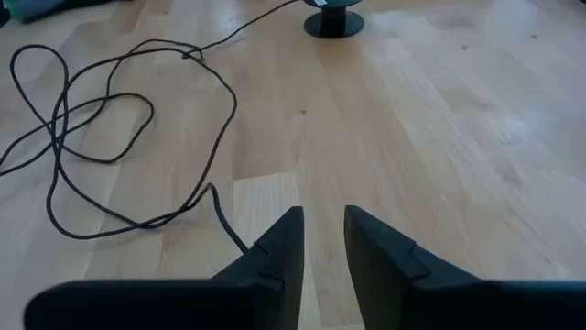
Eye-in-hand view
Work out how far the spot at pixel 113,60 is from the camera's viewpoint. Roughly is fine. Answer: 327 mm.
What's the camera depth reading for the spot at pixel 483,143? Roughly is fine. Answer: I'd estimate 209 mm.
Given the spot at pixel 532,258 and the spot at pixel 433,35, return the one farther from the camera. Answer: The spot at pixel 433,35 is further.
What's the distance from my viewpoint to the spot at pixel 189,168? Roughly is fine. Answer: Maybe 216 mm.
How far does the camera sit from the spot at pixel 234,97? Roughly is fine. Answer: It's roughly 266 mm from the lens.
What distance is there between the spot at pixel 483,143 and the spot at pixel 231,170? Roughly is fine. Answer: It comes to 181 mm.
